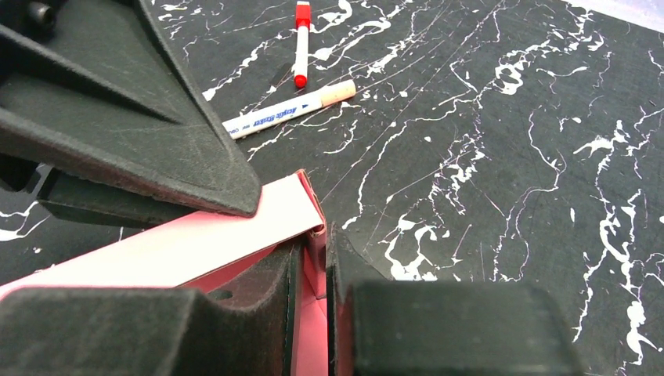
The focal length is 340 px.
Q1. Tell me how far it is between the surface at (438, 140) and the surface at (643, 198).
[a] 0.138 m [b] 0.286 m
A1. a

Q2. Tell me how far it is between the surface at (374, 227) and the surface at (267, 215).
[a] 0.100 m [b] 0.027 m [c] 0.052 m [d] 0.193 m
A2. a

Q3. Tell me how far it is between the surface at (581, 113) and the surface at (153, 160).
[a] 0.305 m [b] 0.139 m [c] 1.466 m [d] 0.669 m
A3. a

Q4. How far is the surface at (581, 113) from me, looking through this camera?
[a] 0.266 m [b] 0.027 m [c] 0.058 m [d] 0.125 m
A4. a

Q5. For the surface at (438, 140) and the surface at (374, 227), which is farther from the camera?
[a] the surface at (438, 140) [b] the surface at (374, 227)
A5. a

Q6. Can you tell how much farther the camera is from the surface at (643, 198) than from the surface at (153, 160)?
[a] 0.125 m [b] 0.253 m
A6. a

Q7. How far is the surface at (267, 215) from where the picture was taken?
[a] 0.019 m [b] 0.110 m [c] 0.061 m [d] 0.034 m
A7. b

